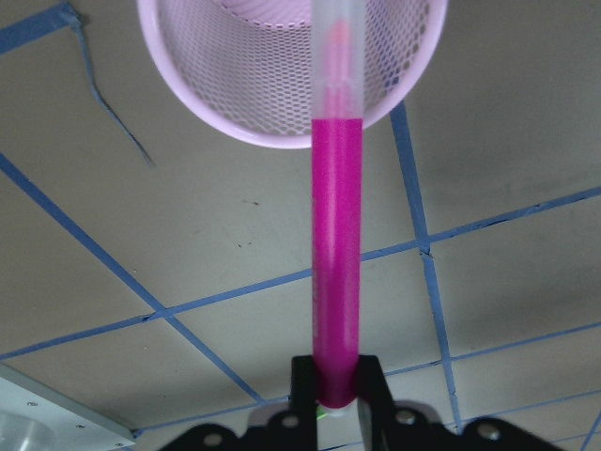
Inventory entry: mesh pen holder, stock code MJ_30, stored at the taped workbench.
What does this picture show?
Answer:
It shows a gripper holding a pink pen-like object near a light pink mesh container, above a surface crossed by blue lines.
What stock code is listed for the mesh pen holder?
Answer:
The stock code listed is MJ_30.
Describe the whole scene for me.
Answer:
A black gripper at the bottom of the view holds a slim pink object with a translucent end over a pale surface marked with crossing blue lines. A light pink mesh container sits at the top, partly behind the object. Part of a pale, flat-edged item with a rounded whitish shape shows in the lower left corner.
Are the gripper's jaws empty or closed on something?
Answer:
The jaws are closed on a bright pink, pen-like object.
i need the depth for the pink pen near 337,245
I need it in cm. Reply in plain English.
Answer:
Depth: 12.5 centimetres.
